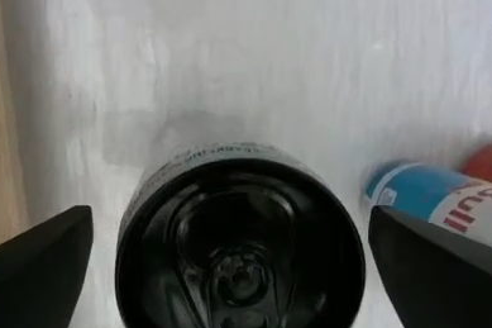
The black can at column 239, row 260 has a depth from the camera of 8 cm.
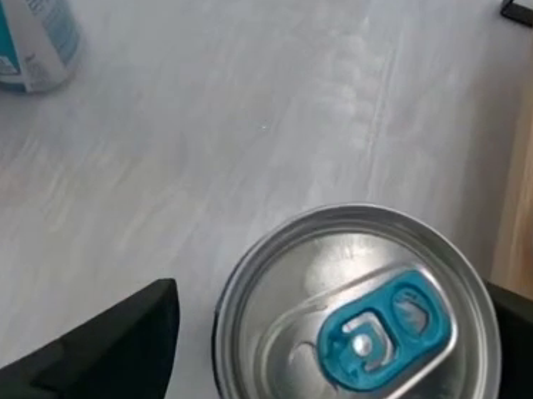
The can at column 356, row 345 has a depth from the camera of 9 cm.
